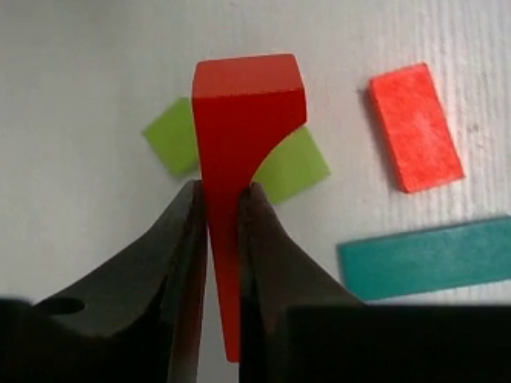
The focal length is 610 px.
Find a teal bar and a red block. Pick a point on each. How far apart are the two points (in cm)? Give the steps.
Teal bar: pixel (474, 253), depth ≈ 25.1 cm
Red block: pixel (402, 94), depth ≈ 24.8 cm
Difference across the image ≈ 7.3 cm
Depth difference = 25.1 - 24.8 = 0.3 cm
Total distance = sqrt(difference across the image^2 + depth difference^2) = sqrt(7.3^2 + 0.3^2) = 7.3 cm
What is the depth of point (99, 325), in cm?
6.6
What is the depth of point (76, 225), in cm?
28.8
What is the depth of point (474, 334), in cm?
3.3
